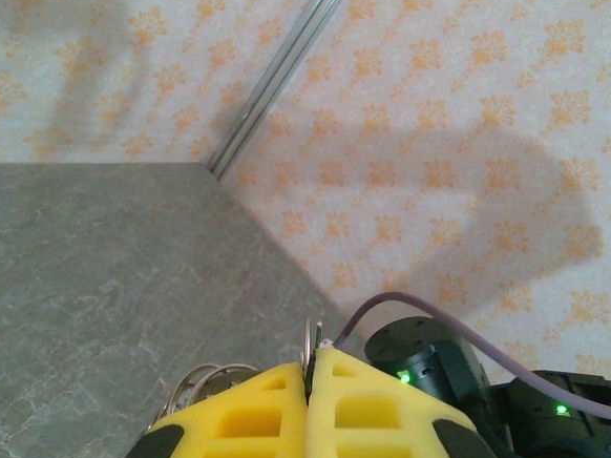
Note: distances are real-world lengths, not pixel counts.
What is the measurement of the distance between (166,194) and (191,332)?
0.882ft

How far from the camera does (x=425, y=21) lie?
64.3 cm

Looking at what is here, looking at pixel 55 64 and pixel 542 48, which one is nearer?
pixel 55 64

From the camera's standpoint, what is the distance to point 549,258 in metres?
0.605

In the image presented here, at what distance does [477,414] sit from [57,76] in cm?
55.1

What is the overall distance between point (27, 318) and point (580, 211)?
2.254 feet

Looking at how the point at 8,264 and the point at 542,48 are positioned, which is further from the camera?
the point at 542,48

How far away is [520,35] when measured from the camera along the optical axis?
23.01 inches

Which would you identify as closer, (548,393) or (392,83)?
(548,393)

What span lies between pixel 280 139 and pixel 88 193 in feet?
1.192

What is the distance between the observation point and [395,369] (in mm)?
273

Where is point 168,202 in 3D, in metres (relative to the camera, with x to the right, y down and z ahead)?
(-0.220, -0.043, 0.661)

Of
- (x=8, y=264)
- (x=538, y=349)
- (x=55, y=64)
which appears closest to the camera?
(x=8, y=264)

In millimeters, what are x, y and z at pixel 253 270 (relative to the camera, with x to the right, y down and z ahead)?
(-84, 66, 666)

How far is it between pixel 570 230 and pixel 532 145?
0.133 metres

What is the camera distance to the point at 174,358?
0.456m

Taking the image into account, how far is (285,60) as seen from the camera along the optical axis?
0.747 m

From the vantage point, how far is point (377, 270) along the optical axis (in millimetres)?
732

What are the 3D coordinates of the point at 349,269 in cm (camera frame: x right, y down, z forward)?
(8.0, 7.4, 75.9)

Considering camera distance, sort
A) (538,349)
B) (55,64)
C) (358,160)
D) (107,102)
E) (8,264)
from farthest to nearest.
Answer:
(358,160) → (538,349) → (107,102) → (55,64) → (8,264)

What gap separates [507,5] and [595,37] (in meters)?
0.124

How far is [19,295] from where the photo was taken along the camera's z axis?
1.313ft

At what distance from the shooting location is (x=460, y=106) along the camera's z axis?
2.085ft
